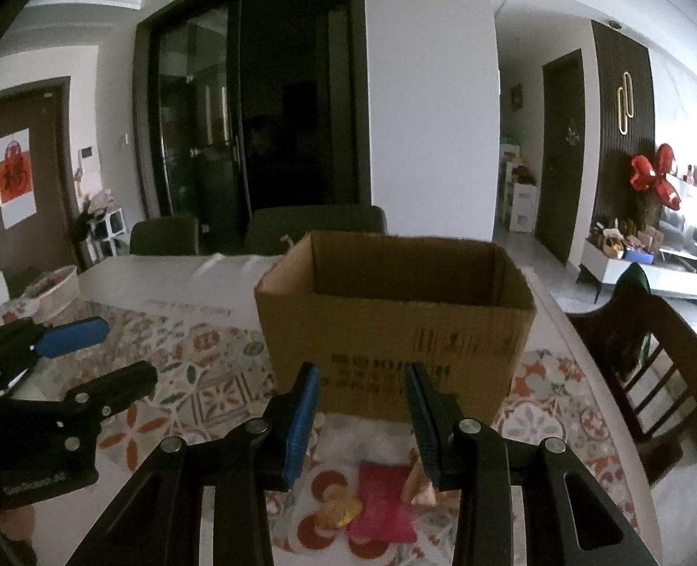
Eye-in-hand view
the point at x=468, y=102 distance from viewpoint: 1058mm
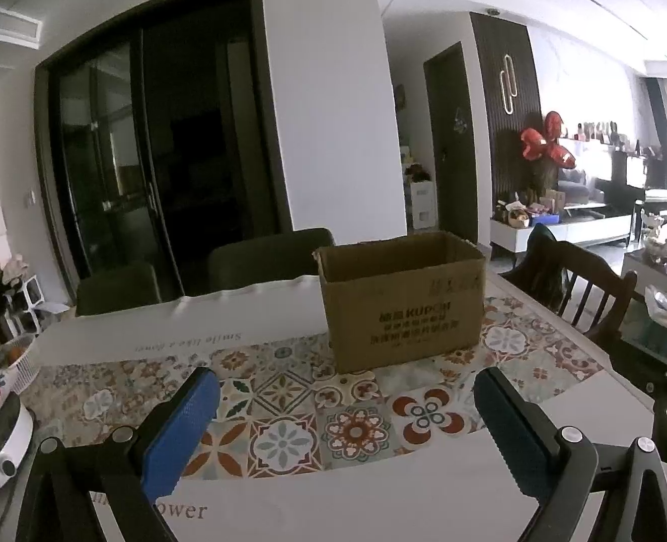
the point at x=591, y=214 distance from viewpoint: 2304mm
